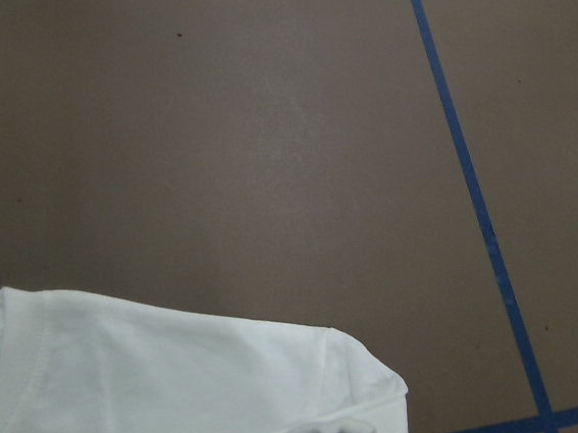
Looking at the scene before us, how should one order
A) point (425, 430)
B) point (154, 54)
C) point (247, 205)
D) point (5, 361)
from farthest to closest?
point (154, 54)
point (247, 205)
point (425, 430)
point (5, 361)

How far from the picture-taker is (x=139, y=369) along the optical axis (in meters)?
0.281

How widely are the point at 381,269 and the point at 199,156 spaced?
6.03 inches

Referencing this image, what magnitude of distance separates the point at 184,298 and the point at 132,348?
43 mm

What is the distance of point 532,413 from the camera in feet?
1.003

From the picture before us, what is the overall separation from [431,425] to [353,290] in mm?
95

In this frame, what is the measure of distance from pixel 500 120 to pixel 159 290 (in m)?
0.304

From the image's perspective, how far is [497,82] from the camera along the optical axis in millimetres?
411

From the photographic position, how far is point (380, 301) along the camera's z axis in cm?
32.0

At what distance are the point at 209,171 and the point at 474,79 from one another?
245 millimetres

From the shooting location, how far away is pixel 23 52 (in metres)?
0.352

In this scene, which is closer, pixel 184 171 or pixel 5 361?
pixel 5 361

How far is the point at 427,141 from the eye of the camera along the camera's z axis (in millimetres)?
376

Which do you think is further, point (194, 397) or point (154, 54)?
point (154, 54)

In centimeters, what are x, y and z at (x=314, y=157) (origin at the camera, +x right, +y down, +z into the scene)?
(1.9, -4.5, 35.5)

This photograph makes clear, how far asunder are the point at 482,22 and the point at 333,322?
31.8 centimetres

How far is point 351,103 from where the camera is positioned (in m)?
0.379

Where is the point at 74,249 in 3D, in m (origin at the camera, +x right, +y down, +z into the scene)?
(-0.138, 0.021, 0.303)

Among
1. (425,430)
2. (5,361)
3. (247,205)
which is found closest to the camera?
(5,361)

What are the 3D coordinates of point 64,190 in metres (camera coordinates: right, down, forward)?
(-0.151, -0.018, 0.317)

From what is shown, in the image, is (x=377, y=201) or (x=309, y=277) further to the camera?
(x=377, y=201)

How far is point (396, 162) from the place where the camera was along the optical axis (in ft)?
1.195

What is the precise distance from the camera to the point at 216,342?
293 millimetres
